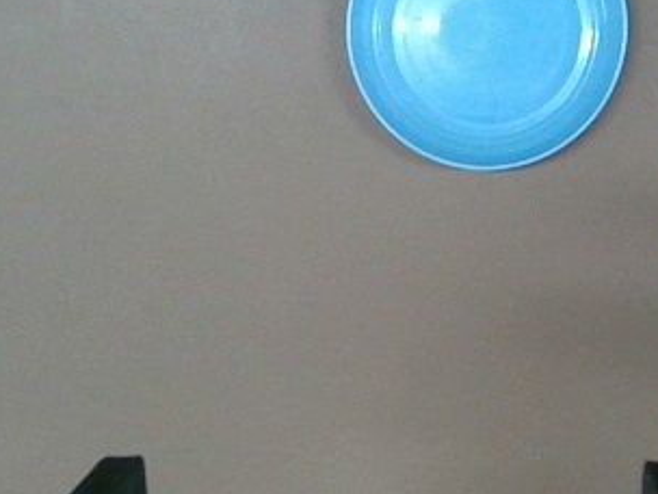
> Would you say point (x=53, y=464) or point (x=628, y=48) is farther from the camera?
Point (x=53, y=464)
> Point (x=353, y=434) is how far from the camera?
67.8 centimetres
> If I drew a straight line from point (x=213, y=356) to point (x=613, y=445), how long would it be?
32.2 centimetres
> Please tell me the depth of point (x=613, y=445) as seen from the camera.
64.6 centimetres
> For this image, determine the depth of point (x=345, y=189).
64.0 centimetres
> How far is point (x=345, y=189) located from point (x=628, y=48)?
23.6 centimetres
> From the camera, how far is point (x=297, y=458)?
68.9 centimetres
